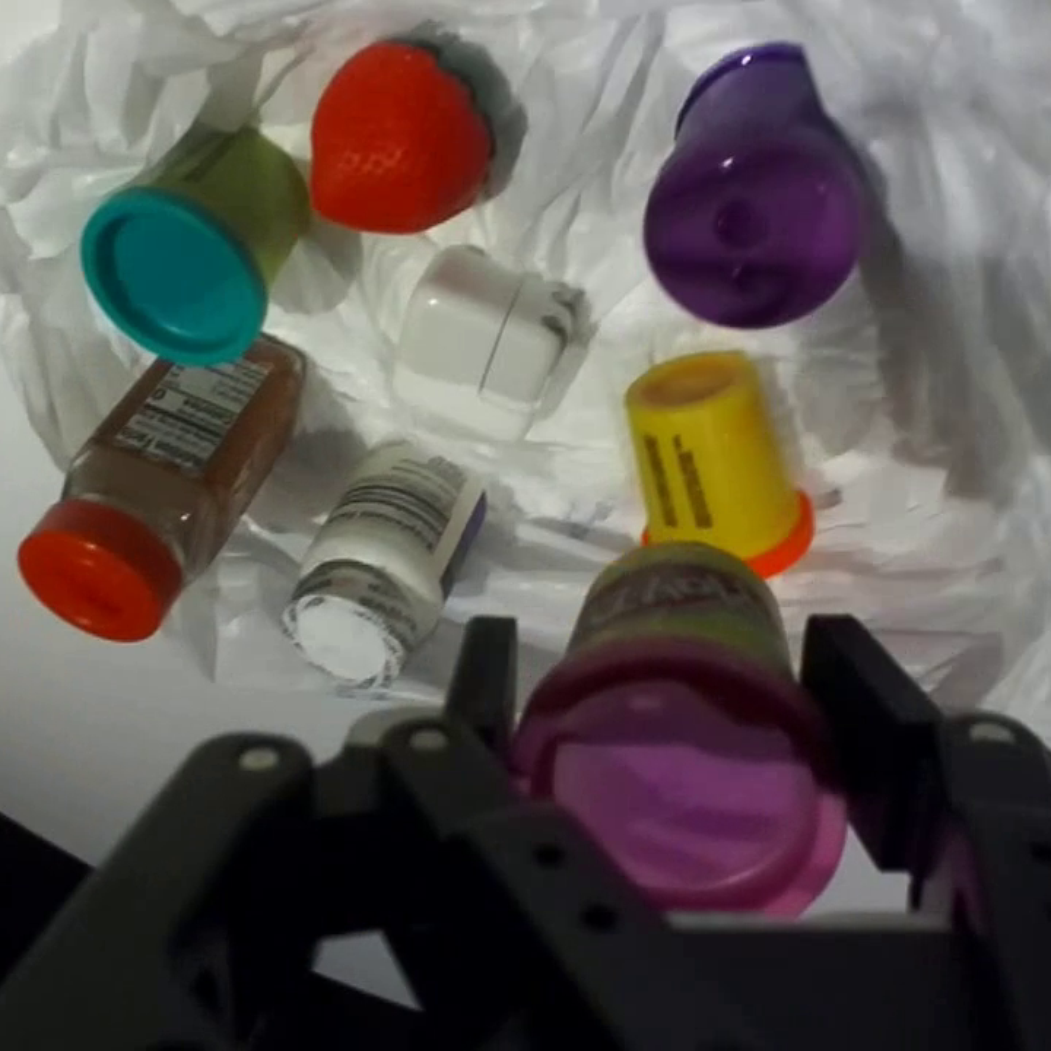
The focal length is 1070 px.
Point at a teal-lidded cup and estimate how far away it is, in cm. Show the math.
Pixel: (191, 235)
Opposite edges: (120, 329), (291, 159)
Span in pixels = sqrt((291 - 120)**2 + (329 - 159)**2) = 241 px
Physical span ~ 6.8 cm
Depth = focal length * physical span / span in pixels = 1070 * 6.8 / 241 = 30.2 cm
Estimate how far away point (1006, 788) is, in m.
0.114
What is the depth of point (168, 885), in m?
0.097
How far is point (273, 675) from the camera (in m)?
0.374
